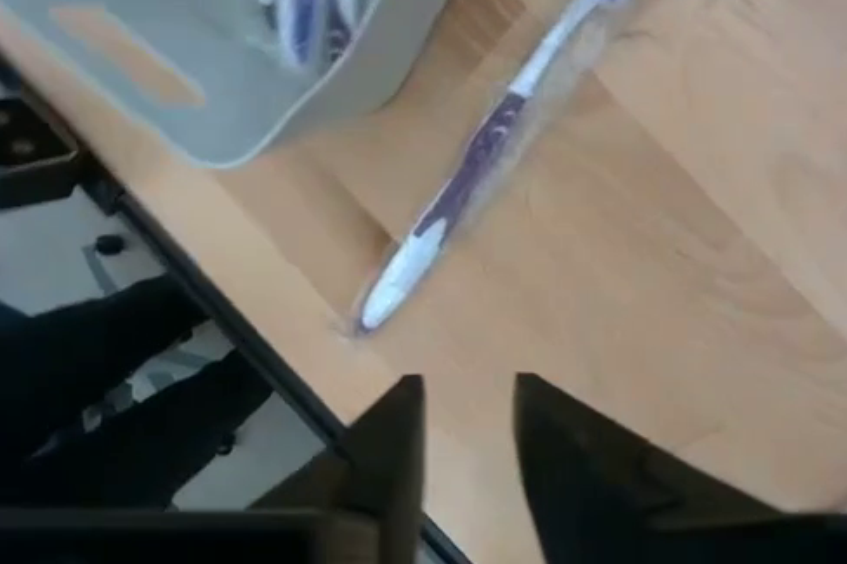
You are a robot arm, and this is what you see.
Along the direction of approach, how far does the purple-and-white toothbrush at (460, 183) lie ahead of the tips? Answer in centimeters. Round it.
12
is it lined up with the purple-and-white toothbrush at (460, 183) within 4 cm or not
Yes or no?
yes
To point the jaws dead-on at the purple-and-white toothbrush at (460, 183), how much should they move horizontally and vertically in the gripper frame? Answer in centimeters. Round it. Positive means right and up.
1, 2
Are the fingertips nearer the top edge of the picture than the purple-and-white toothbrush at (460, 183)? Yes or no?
no
